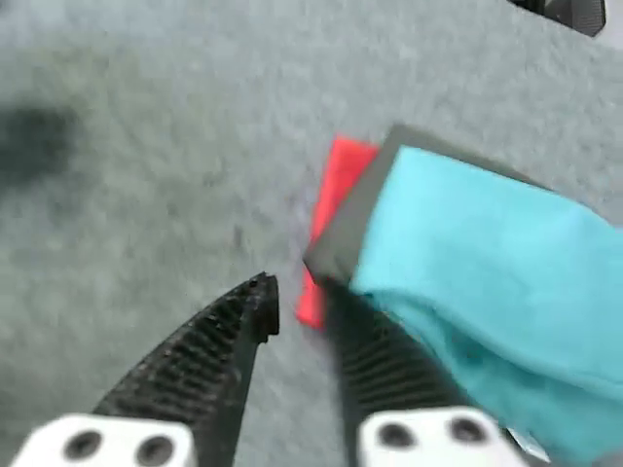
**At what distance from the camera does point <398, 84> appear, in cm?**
36.9cm

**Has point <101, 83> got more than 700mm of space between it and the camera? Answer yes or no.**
no

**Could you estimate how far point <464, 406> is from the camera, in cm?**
8.2cm

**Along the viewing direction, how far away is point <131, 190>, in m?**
0.298m

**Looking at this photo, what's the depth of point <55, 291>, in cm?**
26.7cm

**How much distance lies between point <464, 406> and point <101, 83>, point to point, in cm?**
33.3cm

